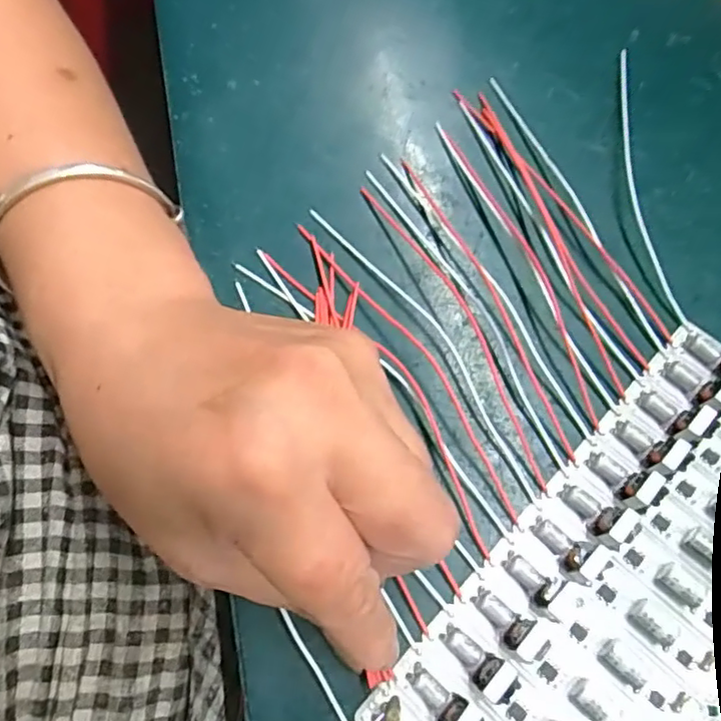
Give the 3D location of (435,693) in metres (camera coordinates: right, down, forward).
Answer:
(0.022, 0.097, 0.174)

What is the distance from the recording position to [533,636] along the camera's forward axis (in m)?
0.183

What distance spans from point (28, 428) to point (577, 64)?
0.275 meters

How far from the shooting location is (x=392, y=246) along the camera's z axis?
240mm

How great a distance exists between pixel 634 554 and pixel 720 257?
4.88 inches

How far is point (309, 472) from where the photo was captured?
13.0 cm

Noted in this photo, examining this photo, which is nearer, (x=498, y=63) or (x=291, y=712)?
(x=291, y=712)

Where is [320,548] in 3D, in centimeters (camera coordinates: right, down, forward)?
(-0.9, 4.2, 13.4)

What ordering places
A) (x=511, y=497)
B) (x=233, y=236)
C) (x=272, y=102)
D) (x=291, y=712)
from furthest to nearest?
(x=272, y=102)
(x=233, y=236)
(x=511, y=497)
(x=291, y=712)

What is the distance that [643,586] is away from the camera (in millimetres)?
189

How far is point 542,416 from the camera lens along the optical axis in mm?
211

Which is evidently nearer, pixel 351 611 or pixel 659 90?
pixel 351 611

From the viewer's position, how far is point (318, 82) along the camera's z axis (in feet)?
0.900

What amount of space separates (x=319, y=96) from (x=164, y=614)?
222 millimetres

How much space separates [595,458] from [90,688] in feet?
0.604

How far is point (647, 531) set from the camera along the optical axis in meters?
0.196

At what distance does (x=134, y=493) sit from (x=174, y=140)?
175 millimetres

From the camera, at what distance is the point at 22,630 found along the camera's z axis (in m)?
0.193

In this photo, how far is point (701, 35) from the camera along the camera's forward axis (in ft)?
0.930

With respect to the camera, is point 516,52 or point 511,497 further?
point 516,52

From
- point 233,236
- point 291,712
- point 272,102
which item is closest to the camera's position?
point 291,712

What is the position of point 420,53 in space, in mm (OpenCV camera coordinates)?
(28, -143, 279)

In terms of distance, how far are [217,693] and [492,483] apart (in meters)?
0.126
